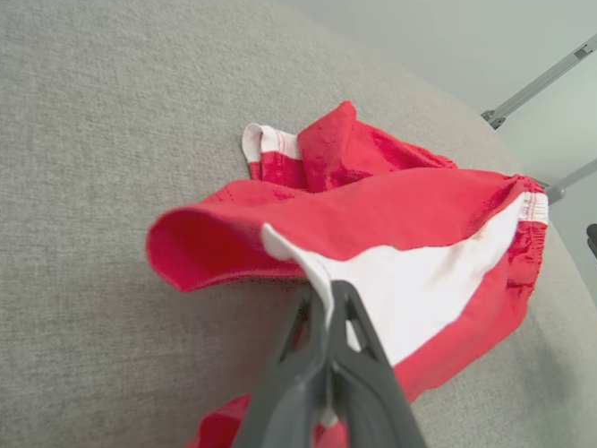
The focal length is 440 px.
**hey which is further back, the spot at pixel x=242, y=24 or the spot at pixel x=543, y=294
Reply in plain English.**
Farther: the spot at pixel x=543, y=294

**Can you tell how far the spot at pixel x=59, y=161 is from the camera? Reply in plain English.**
About 17.0 cm from the camera.

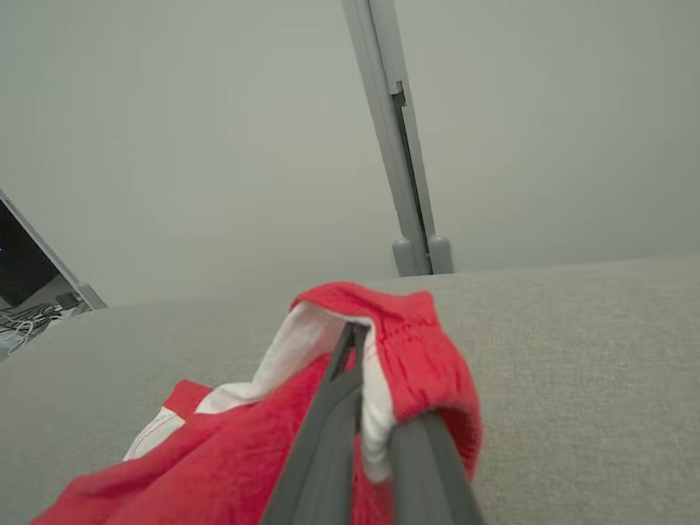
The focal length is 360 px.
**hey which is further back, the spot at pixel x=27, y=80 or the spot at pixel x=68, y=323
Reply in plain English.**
Farther: the spot at pixel x=27, y=80

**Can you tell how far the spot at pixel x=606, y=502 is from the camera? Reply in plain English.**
About 14.6 cm from the camera.

